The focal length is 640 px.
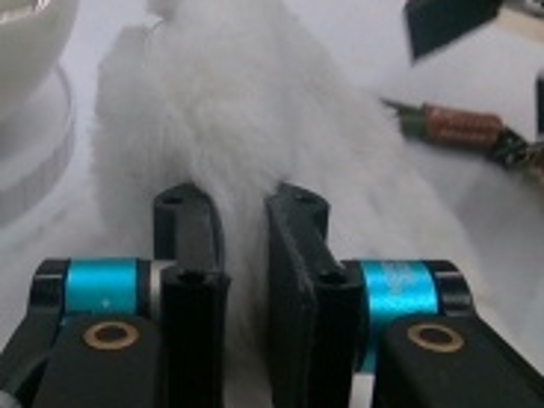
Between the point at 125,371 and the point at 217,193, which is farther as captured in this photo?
the point at 217,193

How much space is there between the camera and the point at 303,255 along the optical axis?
93 millimetres

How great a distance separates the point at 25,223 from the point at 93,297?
131 mm

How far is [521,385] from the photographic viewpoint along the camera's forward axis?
70mm

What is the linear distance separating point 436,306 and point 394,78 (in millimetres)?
295

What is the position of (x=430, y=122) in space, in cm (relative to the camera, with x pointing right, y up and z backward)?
(7.1, 3.7, -31.1)

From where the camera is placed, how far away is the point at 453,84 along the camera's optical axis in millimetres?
384

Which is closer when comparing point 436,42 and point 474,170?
point 436,42

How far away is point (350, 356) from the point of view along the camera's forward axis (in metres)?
0.087

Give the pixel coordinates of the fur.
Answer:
[261, 102]

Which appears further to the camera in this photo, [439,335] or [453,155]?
[453,155]

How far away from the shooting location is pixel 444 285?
92 millimetres

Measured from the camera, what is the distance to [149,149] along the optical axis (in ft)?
0.475

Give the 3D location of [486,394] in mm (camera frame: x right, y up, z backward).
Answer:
(21, -19, -68)

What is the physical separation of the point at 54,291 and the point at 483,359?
55 millimetres

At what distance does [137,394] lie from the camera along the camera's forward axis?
0.208 feet

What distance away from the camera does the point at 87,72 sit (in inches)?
11.62

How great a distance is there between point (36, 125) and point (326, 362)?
178mm
